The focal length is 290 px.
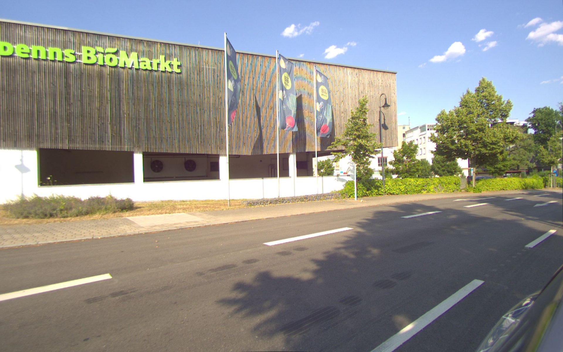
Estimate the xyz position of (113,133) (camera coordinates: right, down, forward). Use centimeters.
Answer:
(-846, -191, 1497)

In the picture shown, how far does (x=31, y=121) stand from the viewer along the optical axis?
1372 cm

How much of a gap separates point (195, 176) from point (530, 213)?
64.8 ft

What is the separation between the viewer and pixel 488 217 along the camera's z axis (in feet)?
32.4

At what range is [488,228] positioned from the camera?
7.98 metres

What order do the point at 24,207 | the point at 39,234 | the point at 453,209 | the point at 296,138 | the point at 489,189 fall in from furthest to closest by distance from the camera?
1. the point at 489,189
2. the point at 296,138
3. the point at 453,209
4. the point at 24,207
5. the point at 39,234

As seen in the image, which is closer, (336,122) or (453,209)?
(453,209)

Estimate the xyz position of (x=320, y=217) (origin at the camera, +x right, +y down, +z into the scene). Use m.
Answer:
(1.48, 1.50, 10.01)

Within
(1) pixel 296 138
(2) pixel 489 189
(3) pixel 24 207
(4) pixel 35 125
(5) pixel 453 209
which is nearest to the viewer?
(3) pixel 24 207

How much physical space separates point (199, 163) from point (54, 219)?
42.4ft

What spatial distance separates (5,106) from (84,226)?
32.8 feet

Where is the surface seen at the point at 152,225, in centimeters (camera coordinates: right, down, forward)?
(-356, 144, 825)

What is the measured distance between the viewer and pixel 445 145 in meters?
26.4

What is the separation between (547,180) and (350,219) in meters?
33.7

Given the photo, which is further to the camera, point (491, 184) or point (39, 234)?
point (491, 184)

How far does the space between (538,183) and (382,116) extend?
20.0 meters

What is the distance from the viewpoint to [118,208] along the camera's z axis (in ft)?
36.4

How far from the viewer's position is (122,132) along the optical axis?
49.7 ft

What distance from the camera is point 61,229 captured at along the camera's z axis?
7531 mm

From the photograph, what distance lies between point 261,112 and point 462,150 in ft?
55.7

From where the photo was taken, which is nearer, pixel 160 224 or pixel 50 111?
pixel 160 224

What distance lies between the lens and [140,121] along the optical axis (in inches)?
610

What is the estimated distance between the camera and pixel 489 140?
21613 millimetres
